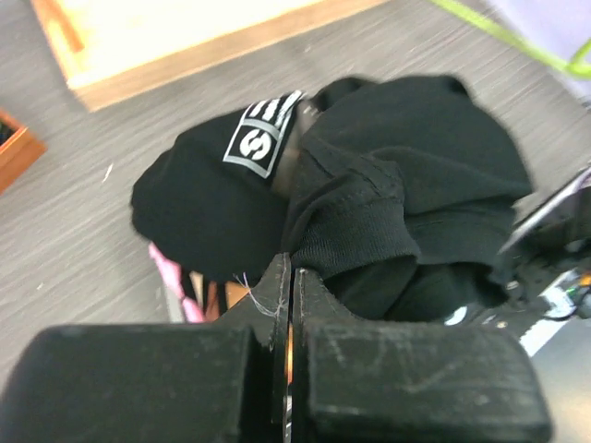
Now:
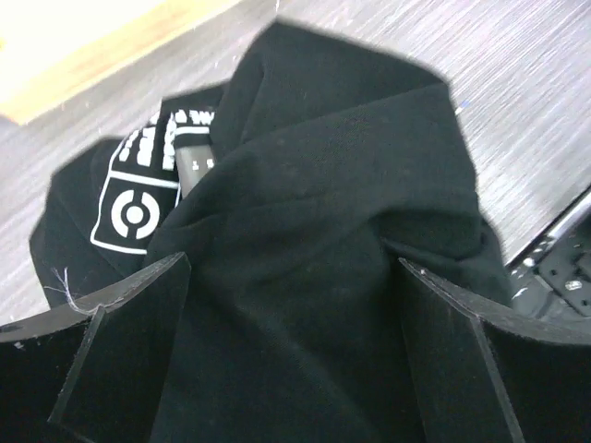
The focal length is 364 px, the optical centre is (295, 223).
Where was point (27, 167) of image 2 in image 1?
[91, 147]
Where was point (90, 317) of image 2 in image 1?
on the gripper
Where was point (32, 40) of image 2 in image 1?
[108, 47]
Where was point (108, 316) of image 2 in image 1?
on the gripper
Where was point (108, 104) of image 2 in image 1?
[164, 106]
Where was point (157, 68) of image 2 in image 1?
[207, 83]
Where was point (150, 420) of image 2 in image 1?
on the gripper
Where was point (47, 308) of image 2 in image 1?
[97, 263]
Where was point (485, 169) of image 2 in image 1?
hidden
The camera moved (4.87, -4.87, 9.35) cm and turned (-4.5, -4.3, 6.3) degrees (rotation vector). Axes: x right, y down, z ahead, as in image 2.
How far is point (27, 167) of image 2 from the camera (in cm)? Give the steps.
Match in image 1: (91, 147)
Lens distortion: small
Corrected for the turn = (91, 147) rotated by (4.5, 4.3, -6.3) degrees = (114, 141)
Parallax in x = 114 - 27 = 87 px
Pixels from centre = 114 - 295 = -181 px
Depth = (focal length · move right - pixels from centre · move ahead) / parallax = (364 · 4.87 - (-181) · 9.35) / 87 = (1772.68 - (-1692.35)) / 87 = 3465.03 / 87 = 39.8 cm
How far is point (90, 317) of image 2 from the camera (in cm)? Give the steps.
Match in image 1: it moves with the camera, so can't triangulate
Depth ≈ 8.2 cm
